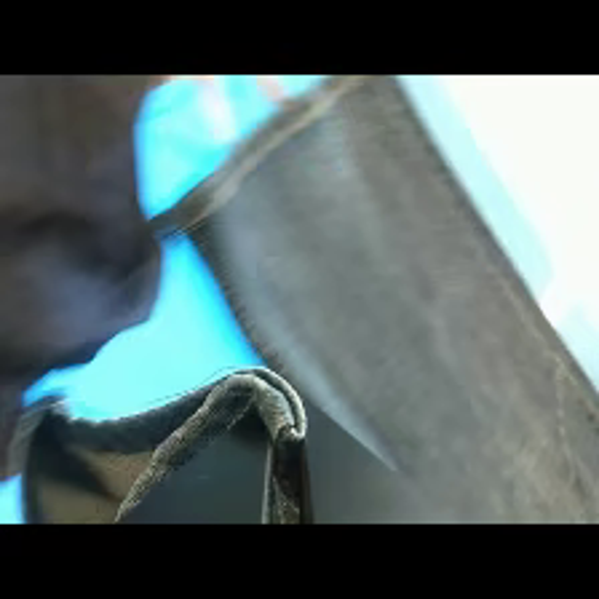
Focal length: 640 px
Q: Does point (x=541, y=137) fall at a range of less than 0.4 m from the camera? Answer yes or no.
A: no
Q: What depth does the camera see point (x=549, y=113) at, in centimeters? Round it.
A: 65
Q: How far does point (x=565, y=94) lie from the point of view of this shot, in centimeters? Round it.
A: 67
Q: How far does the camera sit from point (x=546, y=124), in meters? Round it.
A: 0.64
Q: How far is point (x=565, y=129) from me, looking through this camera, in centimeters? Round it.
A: 66
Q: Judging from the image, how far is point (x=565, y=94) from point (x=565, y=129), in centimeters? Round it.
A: 4
